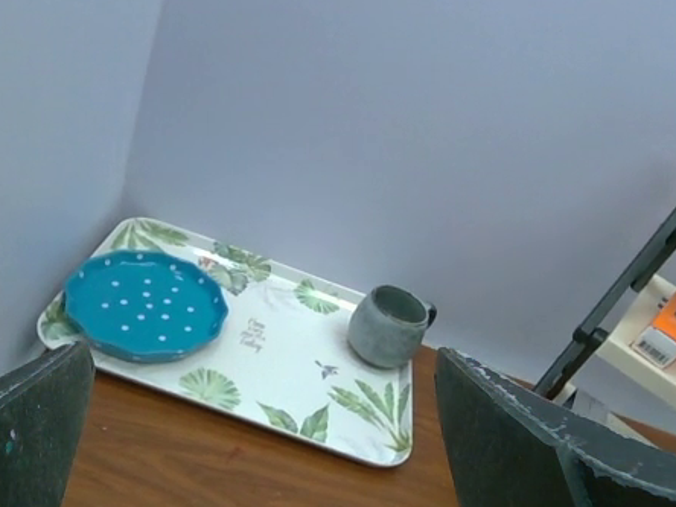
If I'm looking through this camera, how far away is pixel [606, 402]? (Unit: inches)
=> Estimated at 36.5in.
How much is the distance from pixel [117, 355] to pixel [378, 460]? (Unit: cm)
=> approx 31.3cm
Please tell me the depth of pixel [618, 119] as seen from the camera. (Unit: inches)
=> Pixel [618, 119] sits about 29.0in away.
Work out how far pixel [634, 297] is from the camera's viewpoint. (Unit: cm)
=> I'd estimate 73.0cm.
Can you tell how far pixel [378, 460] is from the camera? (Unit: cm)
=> 66.5cm, roughly.
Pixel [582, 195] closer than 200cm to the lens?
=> Yes
